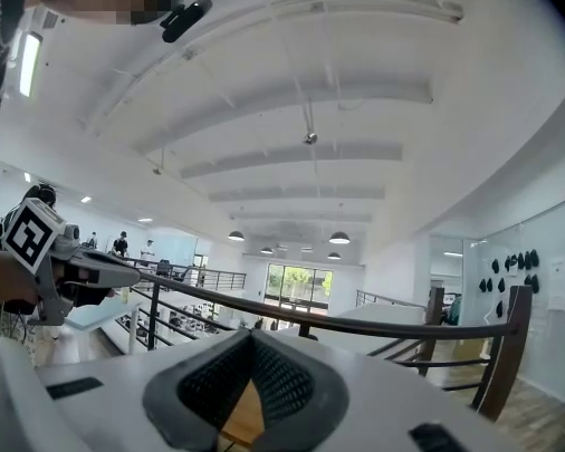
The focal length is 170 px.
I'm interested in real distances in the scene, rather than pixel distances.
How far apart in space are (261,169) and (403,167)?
318.3 centimetres

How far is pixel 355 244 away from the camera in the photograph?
21.688 feet

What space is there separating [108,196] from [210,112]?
394.4cm

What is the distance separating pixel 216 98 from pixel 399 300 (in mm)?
5077

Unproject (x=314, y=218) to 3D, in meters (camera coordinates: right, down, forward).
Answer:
(1.125, -0.280, 6.037)

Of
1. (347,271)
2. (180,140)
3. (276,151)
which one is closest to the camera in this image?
(180,140)

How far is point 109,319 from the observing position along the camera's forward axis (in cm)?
66.6

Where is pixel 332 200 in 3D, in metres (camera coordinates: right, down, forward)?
(1.508, -0.783, 5.150)

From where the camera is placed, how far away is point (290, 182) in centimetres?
474.4

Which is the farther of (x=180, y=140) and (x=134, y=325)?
(x=180, y=140)

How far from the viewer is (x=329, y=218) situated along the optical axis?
5.95m

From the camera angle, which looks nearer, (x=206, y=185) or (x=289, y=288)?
(x=206, y=185)

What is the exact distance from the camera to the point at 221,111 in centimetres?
245.4

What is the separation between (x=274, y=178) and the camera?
4.59m

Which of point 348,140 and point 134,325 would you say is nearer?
point 134,325

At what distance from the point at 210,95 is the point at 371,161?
3256 millimetres

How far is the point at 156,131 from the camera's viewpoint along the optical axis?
8.794ft

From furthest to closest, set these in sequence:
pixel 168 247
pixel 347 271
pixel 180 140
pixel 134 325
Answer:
pixel 347 271, pixel 168 247, pixel 180 140, pixel 134 325

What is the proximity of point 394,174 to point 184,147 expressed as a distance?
16.028 ft

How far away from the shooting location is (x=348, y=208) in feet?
17.85

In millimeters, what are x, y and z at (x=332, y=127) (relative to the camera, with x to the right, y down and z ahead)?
(908, -1732, 2829)

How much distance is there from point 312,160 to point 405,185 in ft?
6.54

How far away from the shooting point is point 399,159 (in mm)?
3062
